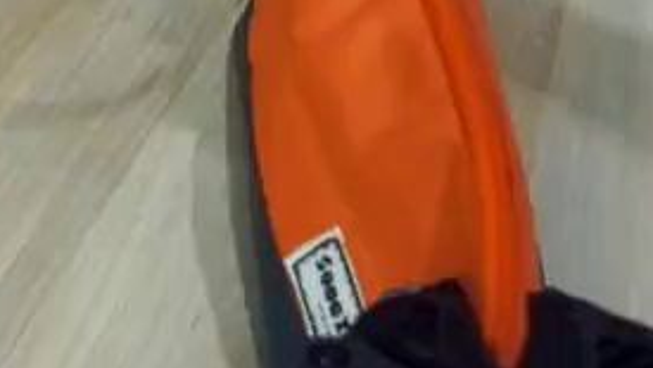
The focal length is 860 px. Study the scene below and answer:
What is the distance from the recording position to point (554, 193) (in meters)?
0.345

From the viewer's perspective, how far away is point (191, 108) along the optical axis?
31.9 centimetres

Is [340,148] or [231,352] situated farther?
[231,352]

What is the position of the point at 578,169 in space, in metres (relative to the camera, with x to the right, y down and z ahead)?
(0.101, -0.005, 0.358)

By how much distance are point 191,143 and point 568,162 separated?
15.5 cm

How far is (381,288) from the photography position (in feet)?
0.727

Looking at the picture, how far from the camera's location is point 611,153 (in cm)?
37.0

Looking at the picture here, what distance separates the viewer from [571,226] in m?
0.336

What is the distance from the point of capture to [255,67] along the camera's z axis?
0.282m

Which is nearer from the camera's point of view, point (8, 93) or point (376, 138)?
point (376, 138)

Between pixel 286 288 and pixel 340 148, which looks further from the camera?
pixel 286 288

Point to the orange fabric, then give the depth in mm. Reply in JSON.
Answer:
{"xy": [381, 112], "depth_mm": 231}

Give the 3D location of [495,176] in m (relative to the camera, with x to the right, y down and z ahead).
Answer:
(0.040, -0.001, 0.209)

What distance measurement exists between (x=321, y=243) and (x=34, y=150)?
113mm

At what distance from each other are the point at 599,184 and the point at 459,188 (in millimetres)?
162

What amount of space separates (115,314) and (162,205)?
0.149 feet

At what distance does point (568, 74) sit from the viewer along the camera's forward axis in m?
0.397

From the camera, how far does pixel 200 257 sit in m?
0.279
